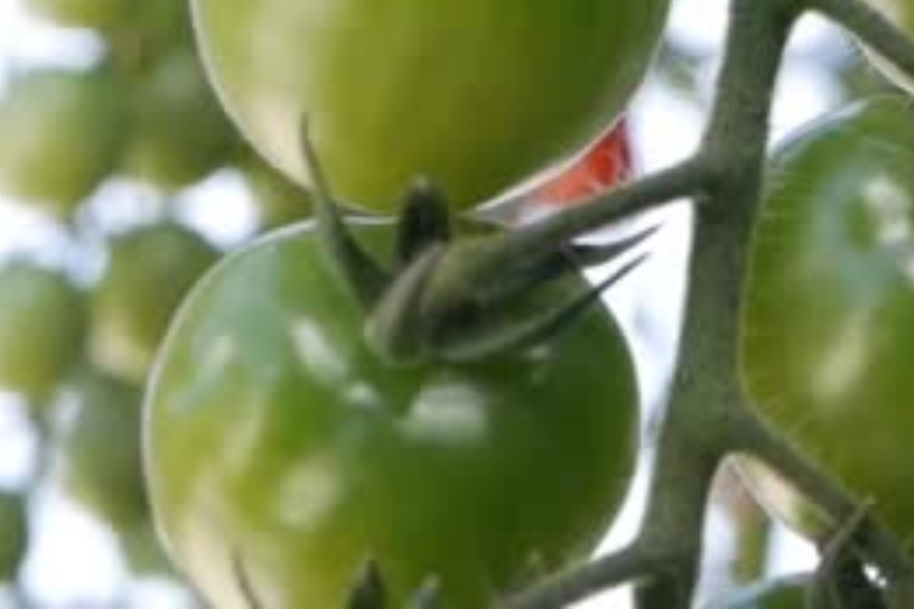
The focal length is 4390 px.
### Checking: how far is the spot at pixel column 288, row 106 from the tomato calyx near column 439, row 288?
0.023 m

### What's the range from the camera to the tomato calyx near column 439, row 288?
0.292 m

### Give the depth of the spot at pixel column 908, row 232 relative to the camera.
0.317 m

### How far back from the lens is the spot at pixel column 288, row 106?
0.308 m

